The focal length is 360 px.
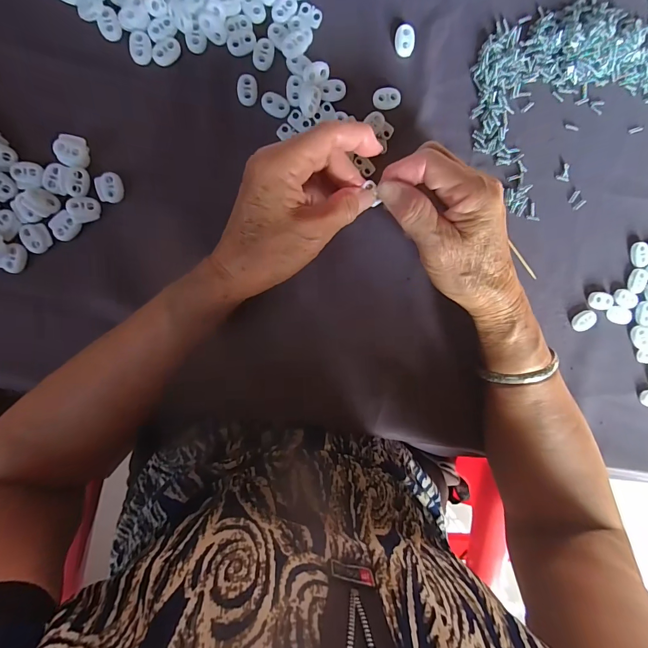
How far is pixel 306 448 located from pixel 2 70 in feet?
1.217

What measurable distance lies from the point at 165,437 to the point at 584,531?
369mm

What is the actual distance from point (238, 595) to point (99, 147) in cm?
31.3

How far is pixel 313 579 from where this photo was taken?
0.621ft

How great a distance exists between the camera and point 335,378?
0.321m

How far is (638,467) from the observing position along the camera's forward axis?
0.351 metres

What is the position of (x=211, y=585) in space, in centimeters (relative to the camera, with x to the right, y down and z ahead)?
(-5.4, 12.7, 17.3)

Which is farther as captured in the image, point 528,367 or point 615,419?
point 615,419

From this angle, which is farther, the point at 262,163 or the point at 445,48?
the point at 445,48

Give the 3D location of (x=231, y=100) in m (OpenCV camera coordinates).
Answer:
(-0.072, -0.175, 0.279)

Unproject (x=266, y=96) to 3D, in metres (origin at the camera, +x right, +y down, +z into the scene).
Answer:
(-0.045, -0.179, 0.280)

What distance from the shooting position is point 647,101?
0.320 meters

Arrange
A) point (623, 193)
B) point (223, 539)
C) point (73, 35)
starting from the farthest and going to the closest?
point (623, 193)
point (73, 35)
point (223, 539)

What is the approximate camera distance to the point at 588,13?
30.0cm

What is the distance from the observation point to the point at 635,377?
345 millimetres

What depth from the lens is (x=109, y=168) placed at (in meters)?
0.274

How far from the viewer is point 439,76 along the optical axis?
0.972 feet

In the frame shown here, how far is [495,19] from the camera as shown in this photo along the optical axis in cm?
29.8

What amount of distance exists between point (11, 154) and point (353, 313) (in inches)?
11.37

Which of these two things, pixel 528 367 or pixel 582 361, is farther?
pixel 582 361

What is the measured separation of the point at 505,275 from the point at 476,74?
186 millimetres

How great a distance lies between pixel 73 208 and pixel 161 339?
0.134 metres

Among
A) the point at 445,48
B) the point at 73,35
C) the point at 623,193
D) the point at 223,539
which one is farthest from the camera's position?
the point at 623,193
